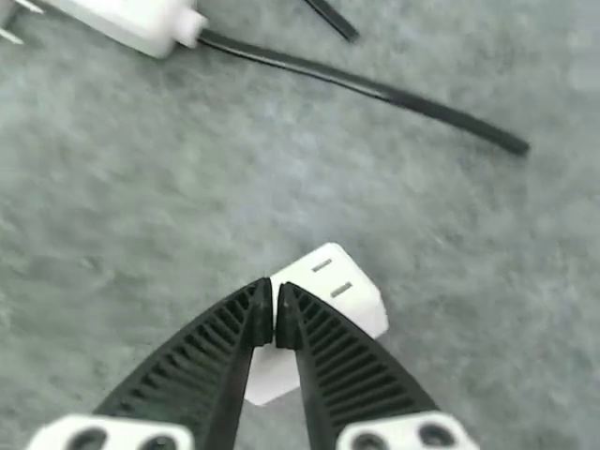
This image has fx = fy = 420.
depth reading for the spot at pixel x=1, y=328 (cm): 14.2
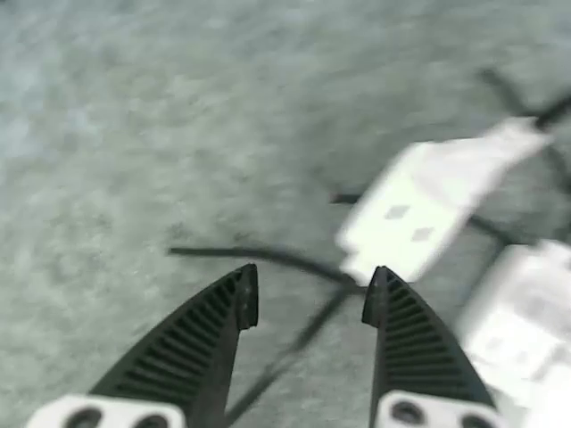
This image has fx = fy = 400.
depth reading for the spot at pixel x=417, y=190 (cm): 14.3
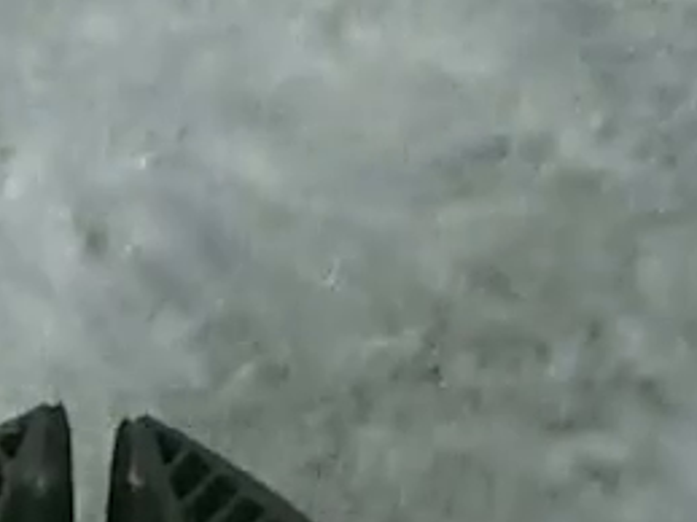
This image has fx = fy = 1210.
depth reading for the spot at pixel x=647, y=283 (cm): 18.1
